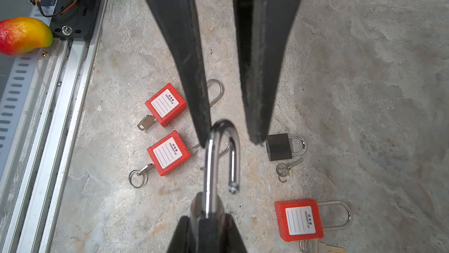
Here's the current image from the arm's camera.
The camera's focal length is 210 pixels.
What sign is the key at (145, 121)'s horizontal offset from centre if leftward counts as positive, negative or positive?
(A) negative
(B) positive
B
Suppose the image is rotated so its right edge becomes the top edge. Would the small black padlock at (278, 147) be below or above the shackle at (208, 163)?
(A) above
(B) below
A
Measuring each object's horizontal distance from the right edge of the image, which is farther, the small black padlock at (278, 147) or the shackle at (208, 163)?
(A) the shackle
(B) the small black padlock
A
